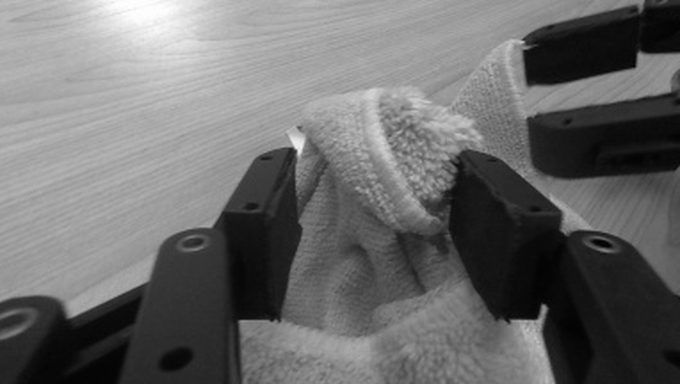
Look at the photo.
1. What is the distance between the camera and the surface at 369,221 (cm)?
11.0 cm
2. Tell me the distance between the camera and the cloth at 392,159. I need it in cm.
9.8 cm
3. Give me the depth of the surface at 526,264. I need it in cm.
7.5 cm
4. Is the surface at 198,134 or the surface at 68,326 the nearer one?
the surface at 68,326
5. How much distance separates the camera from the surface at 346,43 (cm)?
22.5 cm
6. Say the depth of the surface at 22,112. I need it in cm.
17.4 cm
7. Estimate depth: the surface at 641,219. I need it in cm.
18.2 cm
